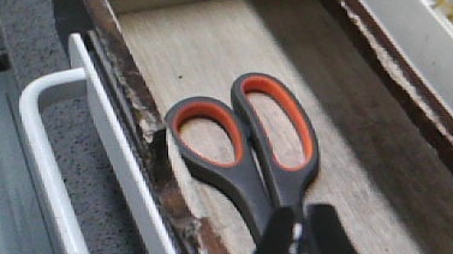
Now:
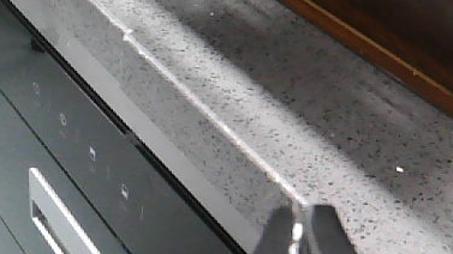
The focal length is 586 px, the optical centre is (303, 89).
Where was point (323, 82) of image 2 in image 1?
out of view
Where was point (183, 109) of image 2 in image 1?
out of view
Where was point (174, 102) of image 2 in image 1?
out of view
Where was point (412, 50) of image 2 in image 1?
out of view
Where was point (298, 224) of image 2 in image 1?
on the gripper
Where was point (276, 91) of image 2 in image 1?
out of view
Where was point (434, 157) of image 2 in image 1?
out of view
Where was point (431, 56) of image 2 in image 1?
out of view
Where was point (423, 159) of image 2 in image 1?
out of view
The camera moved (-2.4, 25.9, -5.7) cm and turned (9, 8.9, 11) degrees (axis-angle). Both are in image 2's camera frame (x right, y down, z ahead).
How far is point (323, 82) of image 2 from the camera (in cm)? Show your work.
Match in image 1: out of view, so can't triangulate
Depth by eye: about 35.1 cm
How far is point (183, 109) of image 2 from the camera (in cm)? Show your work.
Match in image 1: out of view, so can't triangulate
Depth by eye: about 32.1 cm
